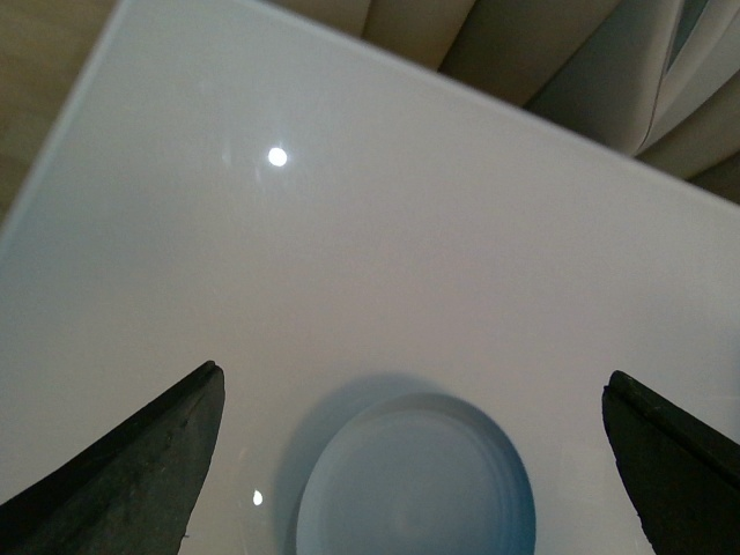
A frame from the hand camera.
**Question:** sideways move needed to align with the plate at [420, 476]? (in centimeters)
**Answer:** Something like 3.3 cm right.

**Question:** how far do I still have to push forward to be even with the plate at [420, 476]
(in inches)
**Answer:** 6.6 in from the fingertips.

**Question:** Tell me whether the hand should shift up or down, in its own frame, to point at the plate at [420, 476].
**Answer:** Shift down.

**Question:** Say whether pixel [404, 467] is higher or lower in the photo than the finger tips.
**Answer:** Pixel [404, 467] is lower in the photo.

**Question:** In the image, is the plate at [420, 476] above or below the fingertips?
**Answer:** The plate at [420, 476] appears below the fingertips in the image.

